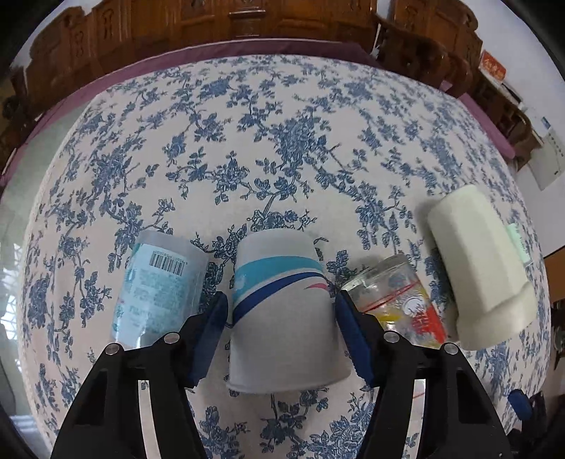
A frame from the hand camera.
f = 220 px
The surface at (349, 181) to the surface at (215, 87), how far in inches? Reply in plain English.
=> Close to 9.8 in.
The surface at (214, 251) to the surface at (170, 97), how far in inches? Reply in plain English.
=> Close to 10.7 in.
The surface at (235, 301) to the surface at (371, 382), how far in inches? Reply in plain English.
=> Close to 3.1 in.
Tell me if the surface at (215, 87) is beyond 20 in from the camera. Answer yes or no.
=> No.
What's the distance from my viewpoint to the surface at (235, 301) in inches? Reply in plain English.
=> That's 4.4 in.
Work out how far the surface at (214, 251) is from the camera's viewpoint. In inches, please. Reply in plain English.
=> Estimated at 6.6 in.
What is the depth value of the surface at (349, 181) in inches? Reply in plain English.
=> It's roughly 8.0 in from the lens.
